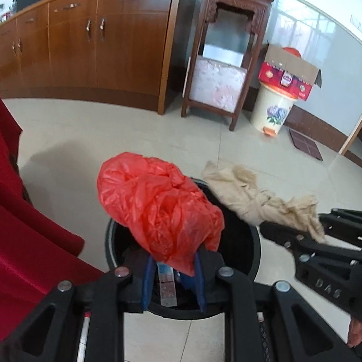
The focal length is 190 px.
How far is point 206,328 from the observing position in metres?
0.361

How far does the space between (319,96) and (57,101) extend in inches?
74.06

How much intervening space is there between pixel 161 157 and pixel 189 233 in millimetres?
673

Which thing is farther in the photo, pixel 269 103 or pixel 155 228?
pixel 269 103

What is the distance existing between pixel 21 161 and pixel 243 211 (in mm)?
889

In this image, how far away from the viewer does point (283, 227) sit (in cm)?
14.2

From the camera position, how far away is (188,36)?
3.078 ft

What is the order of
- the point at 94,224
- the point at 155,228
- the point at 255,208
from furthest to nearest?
1. the point at 94,224
2. the point at 255,208
3. the point at 155,228

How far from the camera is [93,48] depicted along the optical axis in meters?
0.748

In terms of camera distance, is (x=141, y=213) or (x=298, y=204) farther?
(x=298, y=204)

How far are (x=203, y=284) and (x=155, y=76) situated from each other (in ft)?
3.179

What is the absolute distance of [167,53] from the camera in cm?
74.1

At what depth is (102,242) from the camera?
0.475m

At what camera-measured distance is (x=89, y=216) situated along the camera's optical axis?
0.522m

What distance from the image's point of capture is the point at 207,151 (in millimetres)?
829

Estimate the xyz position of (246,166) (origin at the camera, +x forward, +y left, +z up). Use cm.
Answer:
(80.5, -29.3, 6.5)

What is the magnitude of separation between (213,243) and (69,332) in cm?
8.9

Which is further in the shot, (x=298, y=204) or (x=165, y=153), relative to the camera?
(x=165, y=153)

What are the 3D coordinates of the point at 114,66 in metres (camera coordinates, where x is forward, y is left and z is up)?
(0.824, 0.346, 0.612)

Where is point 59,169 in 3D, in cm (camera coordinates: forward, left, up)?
(62.0, 46.9, 4.7)

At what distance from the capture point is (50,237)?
197mm

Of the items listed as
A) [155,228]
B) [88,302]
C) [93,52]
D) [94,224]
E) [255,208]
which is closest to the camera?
[88,302]

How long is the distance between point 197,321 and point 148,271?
42.7 cm
